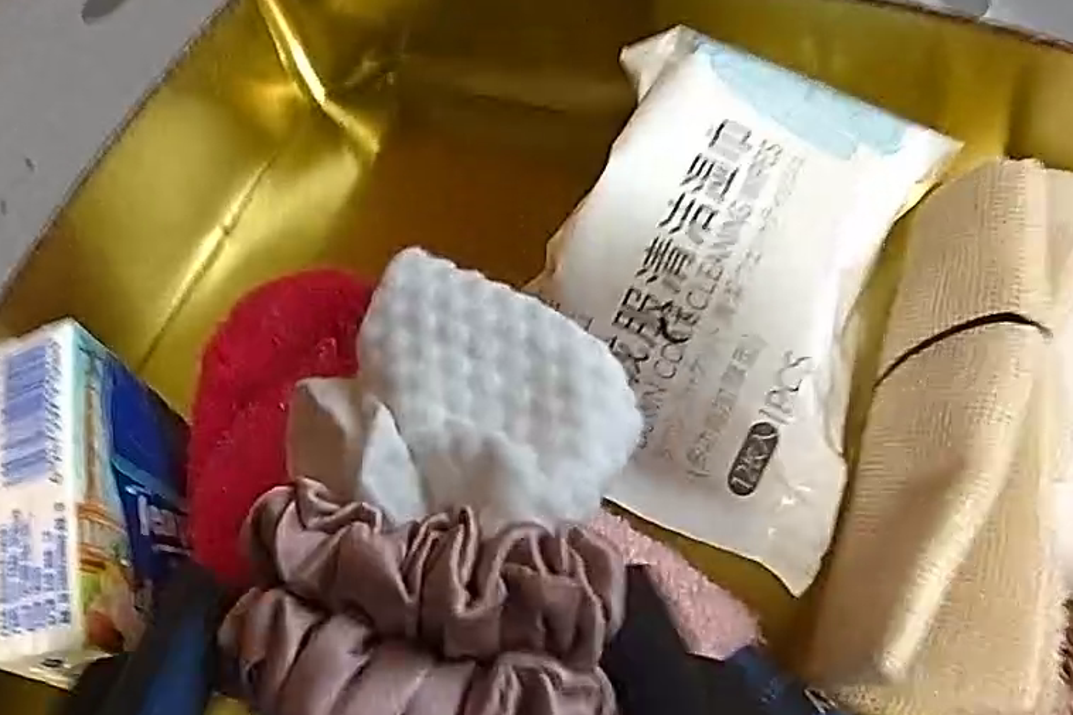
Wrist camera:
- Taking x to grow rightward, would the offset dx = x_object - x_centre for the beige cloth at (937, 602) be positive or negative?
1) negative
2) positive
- 2
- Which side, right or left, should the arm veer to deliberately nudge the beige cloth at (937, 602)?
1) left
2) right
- 2
